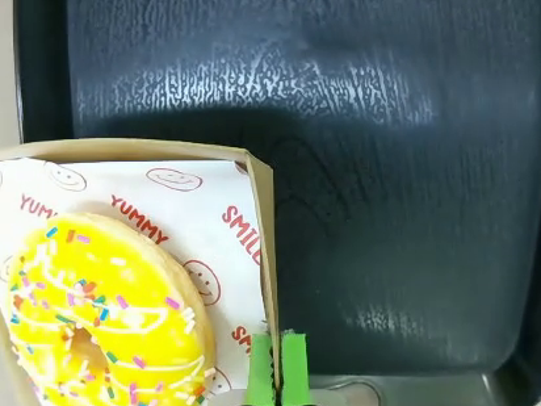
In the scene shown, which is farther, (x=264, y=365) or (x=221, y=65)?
(x=221, y=65)

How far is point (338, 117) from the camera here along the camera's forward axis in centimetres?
22.5

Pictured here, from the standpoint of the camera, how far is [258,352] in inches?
5.19

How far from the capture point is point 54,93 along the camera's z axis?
0.743 feet

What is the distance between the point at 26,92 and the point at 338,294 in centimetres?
19.3

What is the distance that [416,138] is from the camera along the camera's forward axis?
8.80 inches

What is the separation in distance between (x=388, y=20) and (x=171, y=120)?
0.116 metres

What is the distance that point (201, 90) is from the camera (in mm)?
227

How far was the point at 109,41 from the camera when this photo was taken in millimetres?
225

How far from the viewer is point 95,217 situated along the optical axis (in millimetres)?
143

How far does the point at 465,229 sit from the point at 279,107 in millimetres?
114

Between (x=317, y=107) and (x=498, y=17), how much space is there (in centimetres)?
10.2

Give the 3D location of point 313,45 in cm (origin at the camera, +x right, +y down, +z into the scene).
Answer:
(2.0, -7.5, 21.6)

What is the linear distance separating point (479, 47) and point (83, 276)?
0.201m

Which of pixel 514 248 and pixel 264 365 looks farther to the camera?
pixel 514 248

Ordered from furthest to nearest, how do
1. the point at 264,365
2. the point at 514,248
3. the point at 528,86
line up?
the point at 514,248, the point at 528,86, the point at 264,365

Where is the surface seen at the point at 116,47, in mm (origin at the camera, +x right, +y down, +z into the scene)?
(-78, -79, 225)

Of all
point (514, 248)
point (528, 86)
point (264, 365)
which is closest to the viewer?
point (264, 365)

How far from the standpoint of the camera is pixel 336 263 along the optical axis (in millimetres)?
244

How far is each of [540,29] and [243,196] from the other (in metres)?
0.178

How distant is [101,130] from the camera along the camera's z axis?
0.777ft

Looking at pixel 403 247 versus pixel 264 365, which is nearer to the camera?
pixel 264 365

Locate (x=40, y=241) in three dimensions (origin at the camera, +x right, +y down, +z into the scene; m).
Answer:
(-0.077, 0.012, 0.146)
